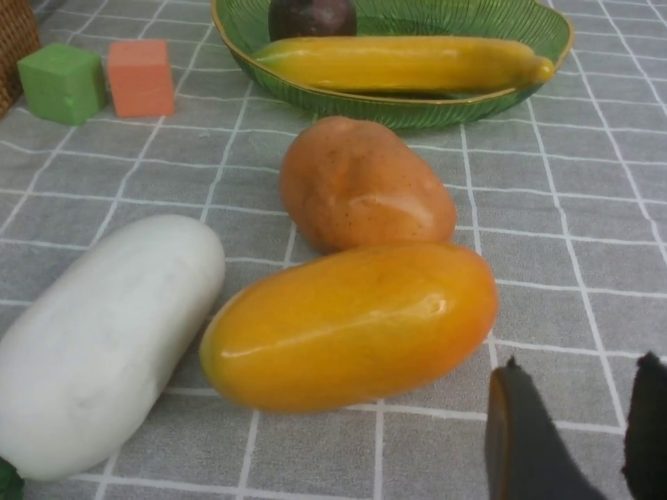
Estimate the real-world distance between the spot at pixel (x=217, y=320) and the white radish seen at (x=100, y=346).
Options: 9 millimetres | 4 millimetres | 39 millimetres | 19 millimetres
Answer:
39 millimetres
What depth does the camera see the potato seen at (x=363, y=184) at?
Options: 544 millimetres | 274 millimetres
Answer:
274 millimetres
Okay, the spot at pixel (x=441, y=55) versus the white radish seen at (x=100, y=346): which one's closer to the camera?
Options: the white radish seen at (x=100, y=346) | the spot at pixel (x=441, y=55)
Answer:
the white radish seen at (x=100, y=346)
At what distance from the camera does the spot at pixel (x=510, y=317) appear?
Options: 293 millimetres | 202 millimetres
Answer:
293 millimetres
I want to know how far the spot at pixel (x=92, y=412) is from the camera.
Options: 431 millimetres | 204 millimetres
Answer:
204 millimetres
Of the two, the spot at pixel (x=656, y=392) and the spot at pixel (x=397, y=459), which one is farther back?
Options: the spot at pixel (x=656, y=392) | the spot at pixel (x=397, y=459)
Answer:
the spot at pixel (x=397, y=459)
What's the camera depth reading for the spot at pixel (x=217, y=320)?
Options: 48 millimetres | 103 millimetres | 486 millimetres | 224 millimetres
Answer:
224 millimetres
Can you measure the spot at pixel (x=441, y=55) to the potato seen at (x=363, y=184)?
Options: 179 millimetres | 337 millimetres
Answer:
179 millimetres
